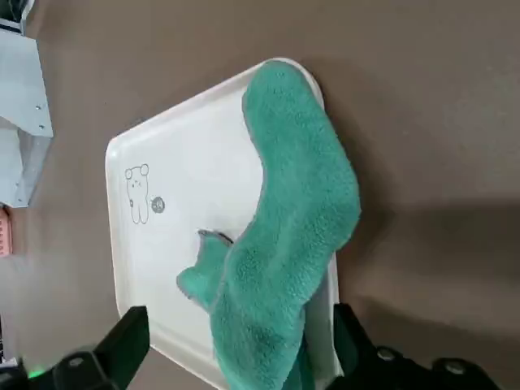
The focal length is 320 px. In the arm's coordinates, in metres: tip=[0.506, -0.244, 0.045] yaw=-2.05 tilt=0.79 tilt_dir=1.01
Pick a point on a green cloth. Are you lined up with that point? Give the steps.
Green cloth: pixel (283, 227)
Where the gripper would land if it went straight down: (256, 301)
Error right in the image ≈ 0.011 m
Error up in the image ≈ 0.039 m
Image right, in the arm's axes = (cos(yaw), sin(yaw)) = (cos(-2.05), sin(-2.05)) = (-0.461, -0.887)
Image up, in the arm's axes = (-sin(yaw), cos(yaw)) = (0.887, -0.461)
Move = error right · image right + error up · image up = 0.011 · (-0.461, -0.887) + 0.039 · (0.887, -0.461) = (0.030, -0.028) m
Goal = tip + move = (0.506, -0.244) + (0.030, -0.028) = (0.536, -0.272) m
Length of the move = √(0.030² + (-0.028)²) = 0.041 m
Lined up (within 0.02 m)? 0.041 ≥ 0.02, so no
